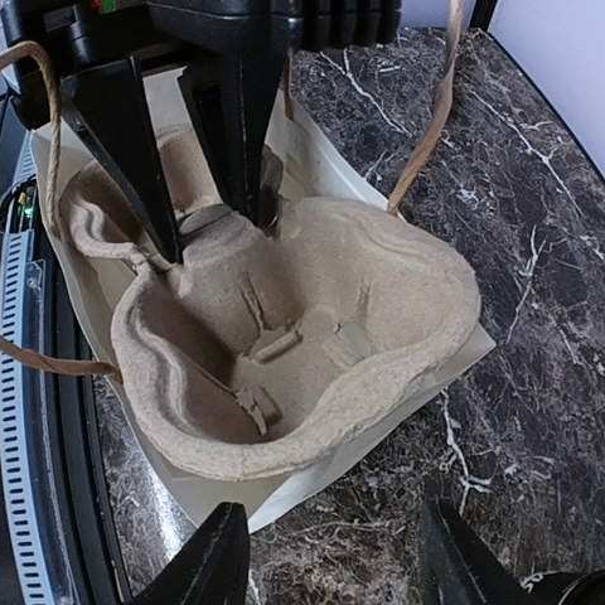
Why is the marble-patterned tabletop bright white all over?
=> It isn't; the tabletop is dark with pale veins.
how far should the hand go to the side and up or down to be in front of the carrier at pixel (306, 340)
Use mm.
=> 11 mm to the left; 2 mm up
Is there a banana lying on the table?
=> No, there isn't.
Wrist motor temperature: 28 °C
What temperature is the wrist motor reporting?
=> 28 °C
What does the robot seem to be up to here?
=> It seems to be putting a molded cup carrier into a paper bag or taking it out.
